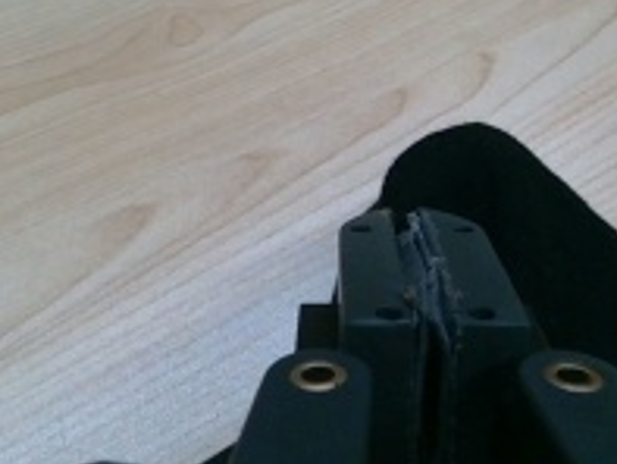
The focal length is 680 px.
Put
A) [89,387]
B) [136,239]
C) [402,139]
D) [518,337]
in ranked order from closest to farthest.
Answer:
[518,337]
[89,387]
[136,239]
[402,139]

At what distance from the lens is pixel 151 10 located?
225 mm

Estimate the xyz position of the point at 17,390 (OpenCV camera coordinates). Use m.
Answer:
(-0.065, 0.036, 0.156)

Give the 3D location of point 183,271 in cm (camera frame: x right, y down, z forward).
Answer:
(-3.1, 1.0, 17.3)

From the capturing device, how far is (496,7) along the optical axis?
230 mm

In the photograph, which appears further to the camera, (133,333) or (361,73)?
(361,73)

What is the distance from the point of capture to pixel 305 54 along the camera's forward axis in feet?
0.707

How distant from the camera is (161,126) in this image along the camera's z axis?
19.9 centimetres

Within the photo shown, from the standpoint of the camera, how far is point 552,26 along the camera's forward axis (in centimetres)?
22.6

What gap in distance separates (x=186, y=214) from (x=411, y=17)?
105 millimetres

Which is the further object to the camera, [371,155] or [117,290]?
[371,155]

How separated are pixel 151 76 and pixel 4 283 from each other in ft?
0.250

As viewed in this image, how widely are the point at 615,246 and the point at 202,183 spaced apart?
112mm

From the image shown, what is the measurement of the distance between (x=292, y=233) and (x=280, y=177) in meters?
0.019

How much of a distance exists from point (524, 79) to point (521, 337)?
15.6 centimetres

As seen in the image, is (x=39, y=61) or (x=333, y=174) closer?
(x=333, y=174)

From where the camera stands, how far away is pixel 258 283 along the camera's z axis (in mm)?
172

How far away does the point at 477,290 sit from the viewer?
0.081m

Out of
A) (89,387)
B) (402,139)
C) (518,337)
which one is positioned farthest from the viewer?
(402,139)

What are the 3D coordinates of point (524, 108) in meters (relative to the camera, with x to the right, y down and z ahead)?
(0.066, -0.038, 0.205)

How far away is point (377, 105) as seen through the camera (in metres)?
0.205

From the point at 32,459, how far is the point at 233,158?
9.1cm

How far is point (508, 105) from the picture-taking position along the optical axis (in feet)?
0.676
